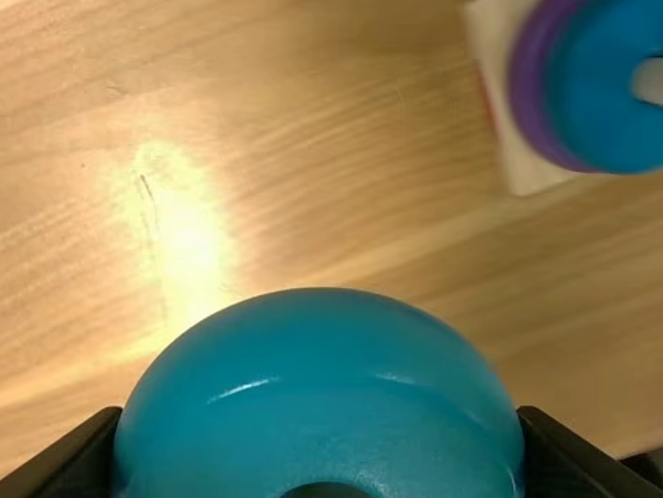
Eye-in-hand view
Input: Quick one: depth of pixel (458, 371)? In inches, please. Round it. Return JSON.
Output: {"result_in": 3}
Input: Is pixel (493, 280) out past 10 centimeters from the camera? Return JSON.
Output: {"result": true}
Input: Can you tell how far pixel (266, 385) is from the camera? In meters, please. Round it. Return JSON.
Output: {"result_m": 0.07}
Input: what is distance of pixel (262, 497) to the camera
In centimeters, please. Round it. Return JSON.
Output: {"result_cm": 7}
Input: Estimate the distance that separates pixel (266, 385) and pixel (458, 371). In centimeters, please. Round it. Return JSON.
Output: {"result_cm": 3}
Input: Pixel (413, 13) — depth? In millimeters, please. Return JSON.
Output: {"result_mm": 229}
